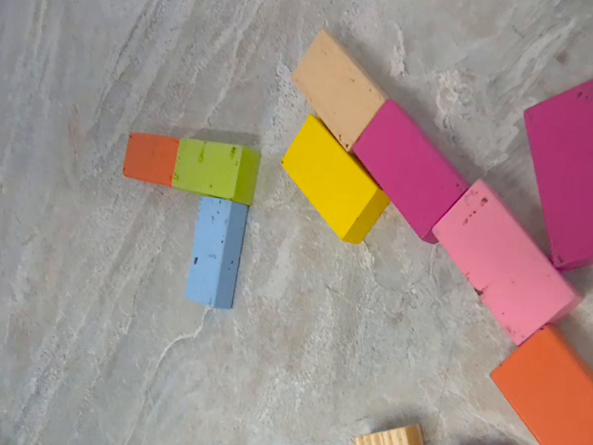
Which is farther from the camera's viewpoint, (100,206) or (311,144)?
(100,206)

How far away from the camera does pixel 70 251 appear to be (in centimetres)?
45.8

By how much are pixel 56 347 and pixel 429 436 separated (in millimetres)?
352

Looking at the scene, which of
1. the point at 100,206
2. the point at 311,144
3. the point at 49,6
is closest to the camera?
the point at 311,144

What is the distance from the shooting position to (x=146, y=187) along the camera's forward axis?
1.309 feet

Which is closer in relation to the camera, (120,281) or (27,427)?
(120,281)

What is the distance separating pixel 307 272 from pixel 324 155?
6.0 centimetres

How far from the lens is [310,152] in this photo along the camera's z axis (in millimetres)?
278

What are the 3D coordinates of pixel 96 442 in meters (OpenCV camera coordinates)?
(-0.153, 0.159, 0.397)

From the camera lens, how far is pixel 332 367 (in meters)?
0.263

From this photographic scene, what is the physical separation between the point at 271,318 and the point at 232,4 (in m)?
0.192

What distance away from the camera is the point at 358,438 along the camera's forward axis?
0.229 m

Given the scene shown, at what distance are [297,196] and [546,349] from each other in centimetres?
16.3

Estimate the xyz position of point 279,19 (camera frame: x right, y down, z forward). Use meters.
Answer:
(-0.007, -0.109, 0.332)

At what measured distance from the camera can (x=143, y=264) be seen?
1.272ft

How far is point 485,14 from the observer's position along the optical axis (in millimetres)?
242

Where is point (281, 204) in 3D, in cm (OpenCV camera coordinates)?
(-0.8, -0.8, 30.7)

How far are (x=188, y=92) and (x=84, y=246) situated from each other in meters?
0.155

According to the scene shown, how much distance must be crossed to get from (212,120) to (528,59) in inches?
8.09

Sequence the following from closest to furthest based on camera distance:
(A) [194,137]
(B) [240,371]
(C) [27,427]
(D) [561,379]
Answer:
(D) [561,379]
(B) [240,371]
(A) [194,137]
(C) [27,427]

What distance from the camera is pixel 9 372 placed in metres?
0.507

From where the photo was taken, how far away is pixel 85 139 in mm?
466
